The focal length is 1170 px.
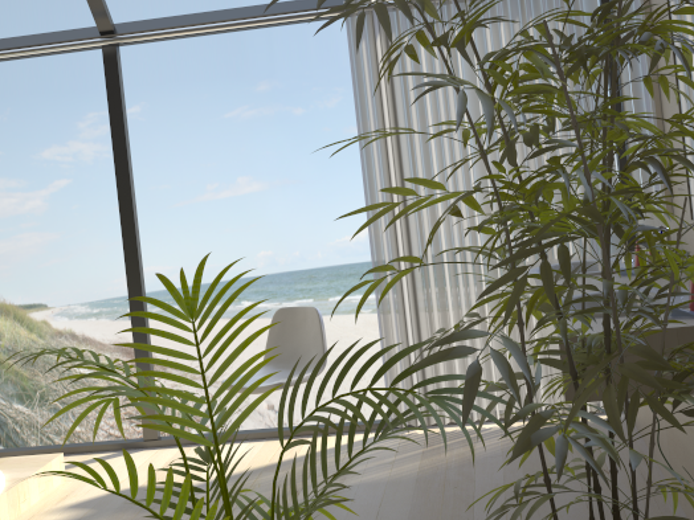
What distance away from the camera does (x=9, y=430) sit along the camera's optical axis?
15.4 metres

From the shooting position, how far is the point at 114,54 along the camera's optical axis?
5.85 metres

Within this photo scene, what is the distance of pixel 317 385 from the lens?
53.5 ft

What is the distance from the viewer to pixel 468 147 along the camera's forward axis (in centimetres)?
555

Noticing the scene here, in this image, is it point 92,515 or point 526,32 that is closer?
point 526,32

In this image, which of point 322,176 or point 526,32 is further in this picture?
point 322,176

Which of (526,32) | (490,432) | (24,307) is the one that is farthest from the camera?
(24,307)

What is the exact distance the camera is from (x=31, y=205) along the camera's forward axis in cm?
1547

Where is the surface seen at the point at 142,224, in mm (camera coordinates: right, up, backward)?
(-2795, 491, -15937)

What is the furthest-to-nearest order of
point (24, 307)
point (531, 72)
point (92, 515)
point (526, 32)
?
point (24, 307) > point (92, 515) > point (526, 32) > point (531, 72)

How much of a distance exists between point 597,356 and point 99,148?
14.2 m

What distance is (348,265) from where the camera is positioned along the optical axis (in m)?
16.2

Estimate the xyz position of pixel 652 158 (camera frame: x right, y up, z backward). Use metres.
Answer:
(0.50, 0.17, -1.92)

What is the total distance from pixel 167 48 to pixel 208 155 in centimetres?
158

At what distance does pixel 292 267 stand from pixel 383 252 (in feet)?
34.8

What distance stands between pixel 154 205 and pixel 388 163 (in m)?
10.8

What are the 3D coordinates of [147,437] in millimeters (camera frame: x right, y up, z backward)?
(-1011, -895, -5995)

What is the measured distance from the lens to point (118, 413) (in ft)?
7.91

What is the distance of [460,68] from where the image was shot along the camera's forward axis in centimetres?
555

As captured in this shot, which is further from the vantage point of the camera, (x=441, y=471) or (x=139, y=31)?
(x=139, y=31)

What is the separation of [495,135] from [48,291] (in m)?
11.1

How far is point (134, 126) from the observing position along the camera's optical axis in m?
15.9

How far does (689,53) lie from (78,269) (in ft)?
46.9
